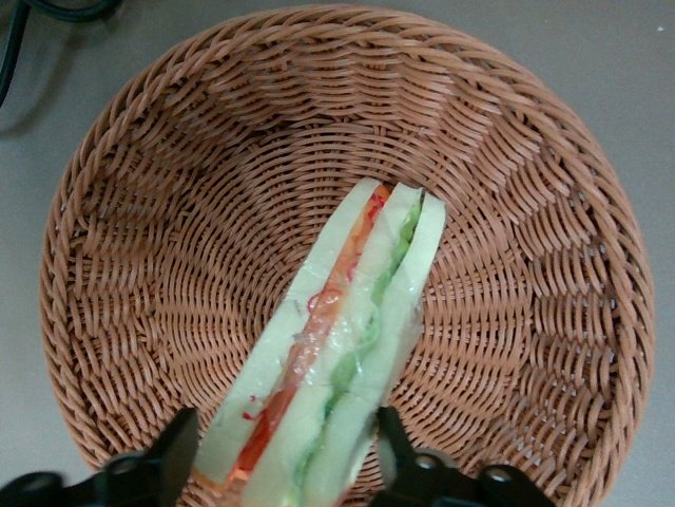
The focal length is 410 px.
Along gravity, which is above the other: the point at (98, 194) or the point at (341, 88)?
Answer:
point at (98, 194)
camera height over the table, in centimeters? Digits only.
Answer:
23.5
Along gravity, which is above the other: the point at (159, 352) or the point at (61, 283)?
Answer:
point at (61, 283)
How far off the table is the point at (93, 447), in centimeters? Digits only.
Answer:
5.4
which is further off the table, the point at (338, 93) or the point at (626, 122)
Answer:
point at (338, 93)
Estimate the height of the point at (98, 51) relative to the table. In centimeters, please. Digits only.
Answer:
0.0
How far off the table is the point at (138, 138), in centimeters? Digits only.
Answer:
4.7
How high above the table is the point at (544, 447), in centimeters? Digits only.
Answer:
3.4
